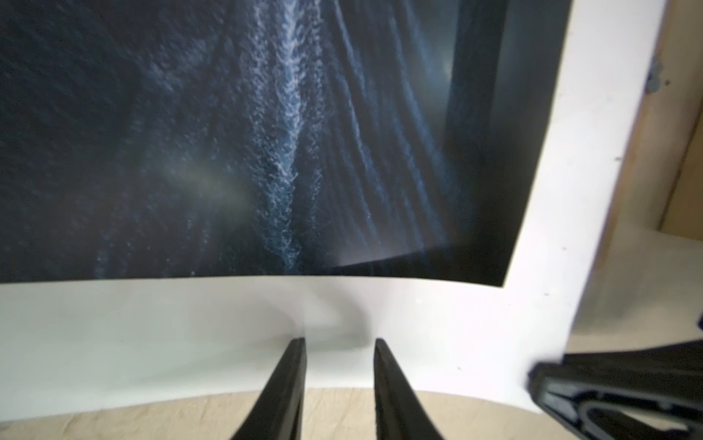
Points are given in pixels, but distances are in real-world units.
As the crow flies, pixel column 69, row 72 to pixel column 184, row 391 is 11 centimeters.
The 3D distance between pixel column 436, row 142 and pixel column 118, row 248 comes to 12 centimeters.
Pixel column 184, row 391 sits 10 centimeters from the camera.
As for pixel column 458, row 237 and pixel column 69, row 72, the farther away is pixel column 458, row 237.
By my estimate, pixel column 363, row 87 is 9 centimeters from the camera.
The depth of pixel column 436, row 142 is 10 centimeters.
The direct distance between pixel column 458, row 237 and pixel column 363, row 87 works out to 7 centimeters.
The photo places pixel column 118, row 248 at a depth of 8 centimeters.
